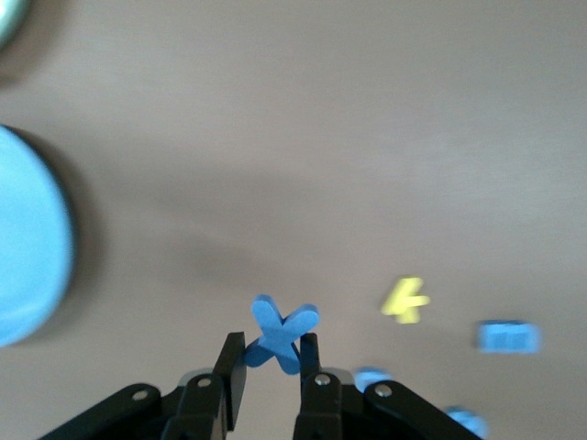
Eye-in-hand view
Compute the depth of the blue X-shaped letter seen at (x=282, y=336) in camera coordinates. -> 147 mm or so.
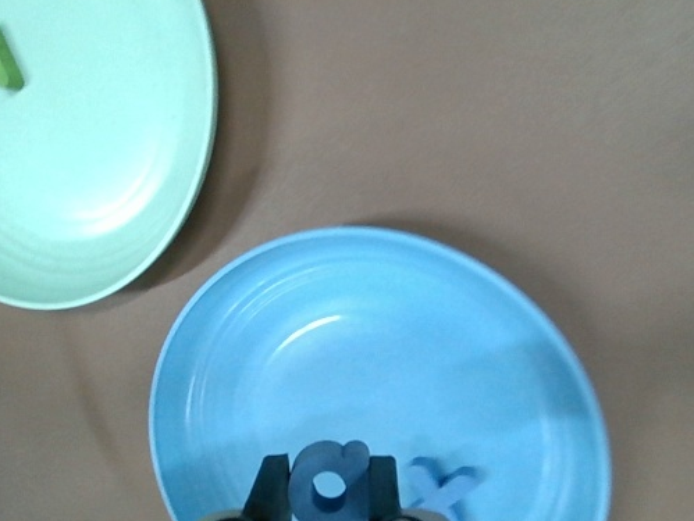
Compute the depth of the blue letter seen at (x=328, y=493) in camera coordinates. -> 149 mm or so.
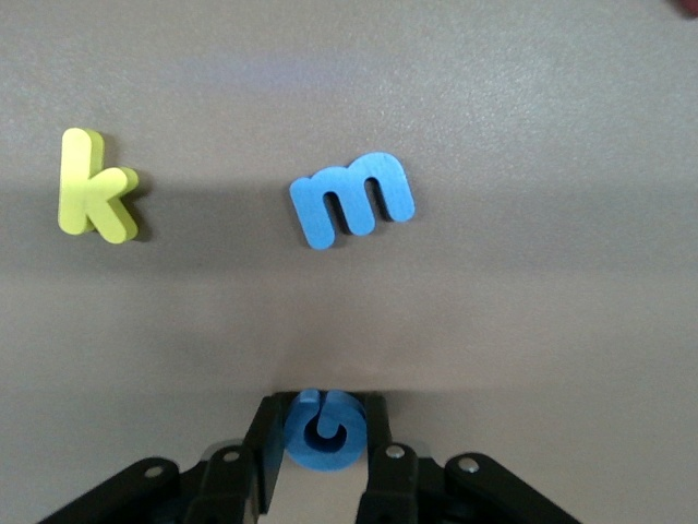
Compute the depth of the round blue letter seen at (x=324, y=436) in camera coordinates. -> 151 mm or so.
